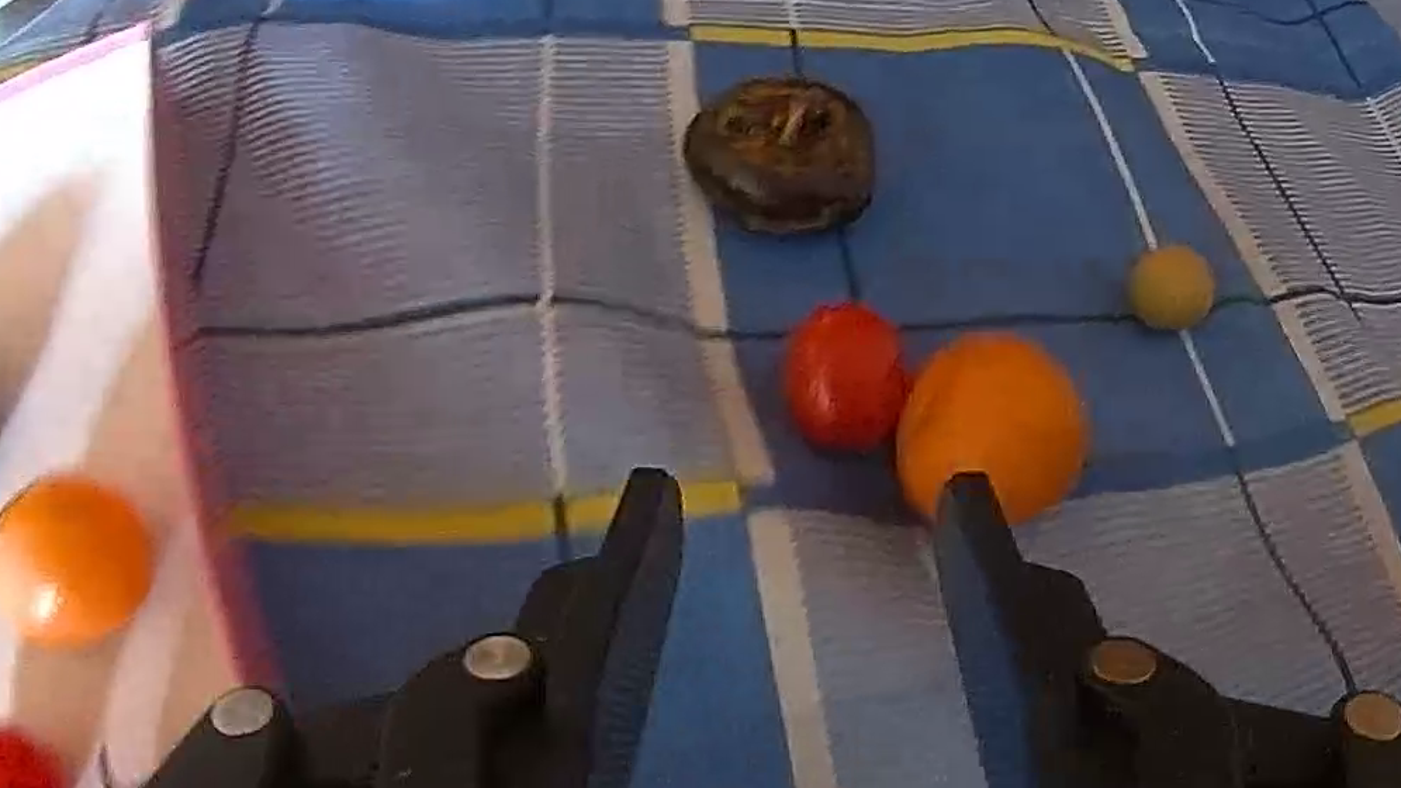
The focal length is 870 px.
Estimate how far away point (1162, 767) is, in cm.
6.1
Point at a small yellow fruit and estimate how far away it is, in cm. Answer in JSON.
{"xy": [1172, 287], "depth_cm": 21.9}
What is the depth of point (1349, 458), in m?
0.209
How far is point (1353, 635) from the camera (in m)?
0.172
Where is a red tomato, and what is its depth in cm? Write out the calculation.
Pixel: (841, 375)
Endpoints: (846, 301), (846, 453)
Size in pixels = 453 − 301 = 152 px
Physical size ≈ 3.3 cm
Depth = focal length × physical size ÷ size in pixels = 870 × 3.3 ÷ 152 = 18.9 cm
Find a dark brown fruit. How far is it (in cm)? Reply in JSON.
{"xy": [782, 154], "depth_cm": 21.1}
